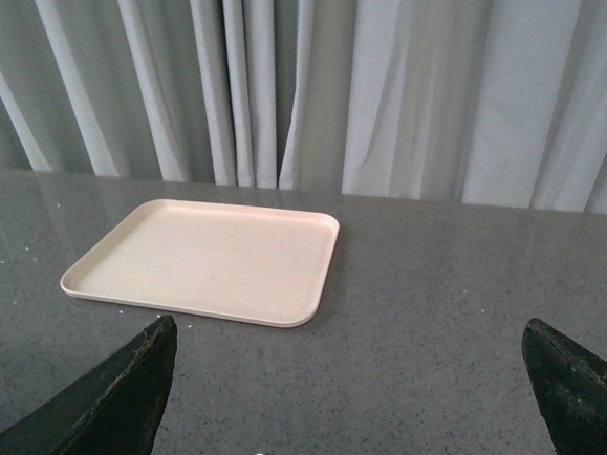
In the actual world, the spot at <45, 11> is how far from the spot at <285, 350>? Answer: 61.3 centimetres
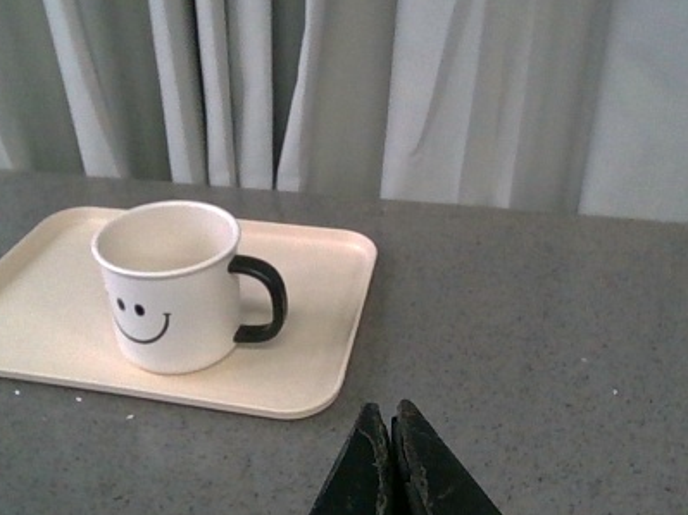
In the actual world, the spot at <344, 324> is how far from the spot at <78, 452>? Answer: 20.5 centimetres
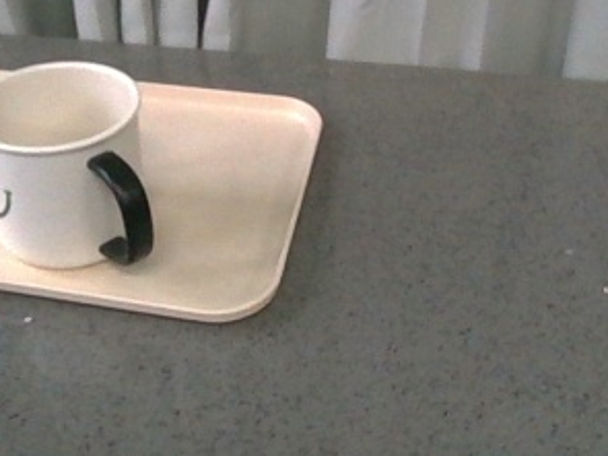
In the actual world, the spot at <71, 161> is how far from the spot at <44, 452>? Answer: 14.1 centimetres
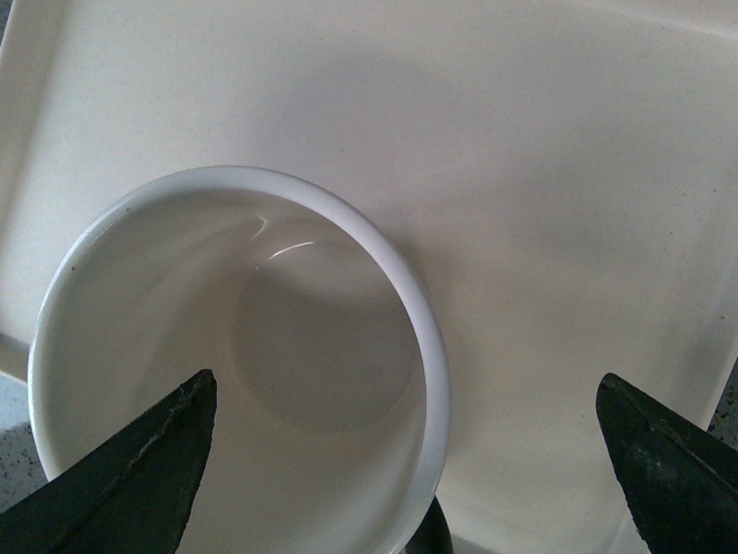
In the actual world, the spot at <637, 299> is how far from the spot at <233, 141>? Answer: 16.8 centimetres
